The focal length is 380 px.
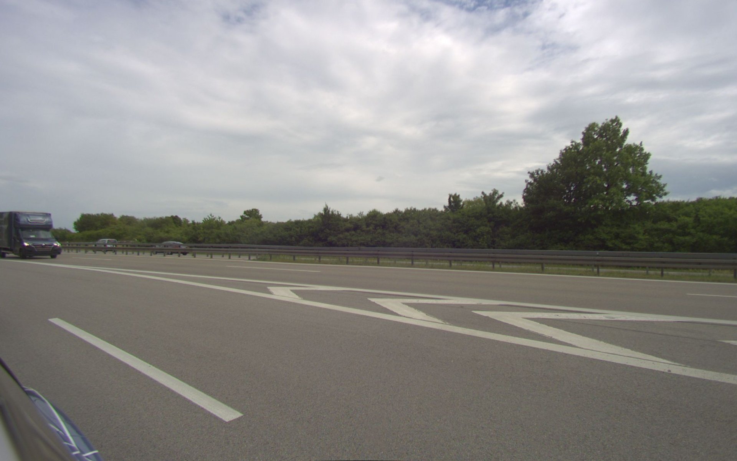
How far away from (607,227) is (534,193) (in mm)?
6374

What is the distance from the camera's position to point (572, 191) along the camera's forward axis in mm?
33570

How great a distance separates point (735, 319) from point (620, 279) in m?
7.49

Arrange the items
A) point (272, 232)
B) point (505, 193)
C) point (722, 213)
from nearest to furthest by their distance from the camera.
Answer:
point (722, 213) → point (505, 193) → point (272, 232)

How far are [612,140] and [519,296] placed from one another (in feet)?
110

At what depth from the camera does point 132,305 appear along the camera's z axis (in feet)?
27.2

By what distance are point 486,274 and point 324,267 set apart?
27.8 feet

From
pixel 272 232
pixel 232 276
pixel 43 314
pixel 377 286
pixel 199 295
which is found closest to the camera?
pixel 43 314

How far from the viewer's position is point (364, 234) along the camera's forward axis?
44173 mm

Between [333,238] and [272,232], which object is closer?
[333,238]

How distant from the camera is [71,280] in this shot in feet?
44.2

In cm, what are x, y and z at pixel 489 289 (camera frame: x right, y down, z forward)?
(340, 158, 1022)

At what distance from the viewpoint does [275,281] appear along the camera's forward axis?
1244cm

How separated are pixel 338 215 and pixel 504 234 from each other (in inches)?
764

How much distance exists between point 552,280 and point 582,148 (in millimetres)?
25236

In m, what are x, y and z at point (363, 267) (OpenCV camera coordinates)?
(0.02, 1.88, 19.22)

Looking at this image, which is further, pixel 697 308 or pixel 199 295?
pixel 199 295

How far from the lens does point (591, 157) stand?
106 feet

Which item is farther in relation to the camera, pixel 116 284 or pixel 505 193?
pixel 505 193

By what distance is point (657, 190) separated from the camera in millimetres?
31786

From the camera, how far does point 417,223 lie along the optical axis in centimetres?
4133

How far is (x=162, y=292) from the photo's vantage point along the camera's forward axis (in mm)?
10176

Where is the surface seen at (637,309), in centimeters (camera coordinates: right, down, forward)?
(525, 150, 731)
